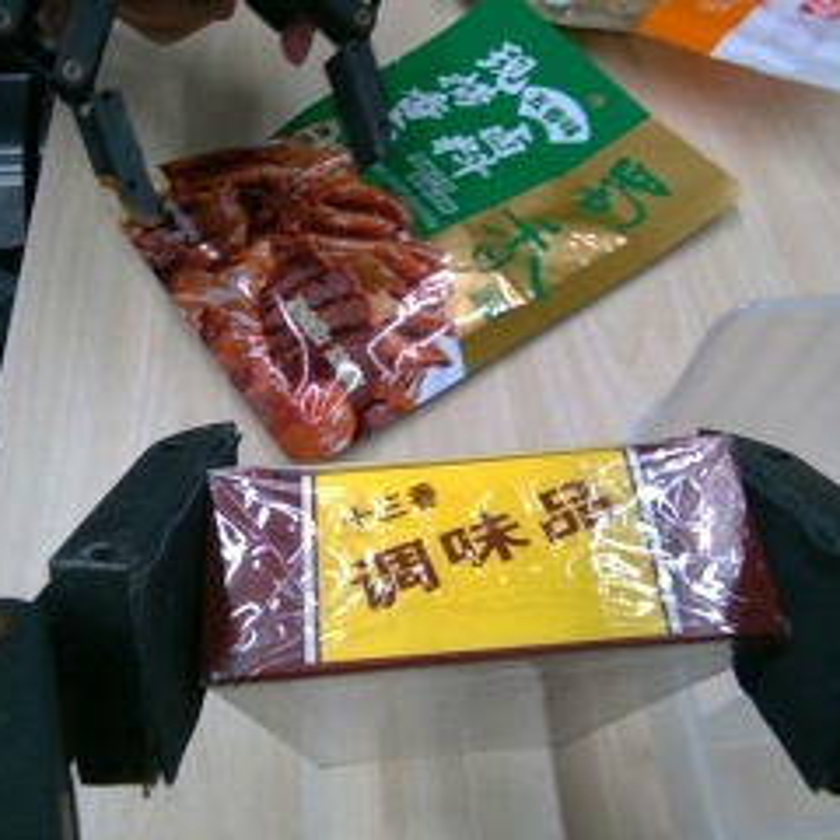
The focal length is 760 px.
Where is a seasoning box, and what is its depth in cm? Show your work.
Pixel: (463, 603)
Opposite edges: (204, 622), (770, 581)
Size in pixels = sqrt((770 - 204)^2 + (622 - 581)^2) = 567 px
True size: about 5.6 cm
Distance = focal length * true size / size in pixels = 760 * 5.6 / 567 = 7.5 cm
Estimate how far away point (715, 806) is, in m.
0.169
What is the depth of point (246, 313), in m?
0.289
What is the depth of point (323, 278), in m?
0.294
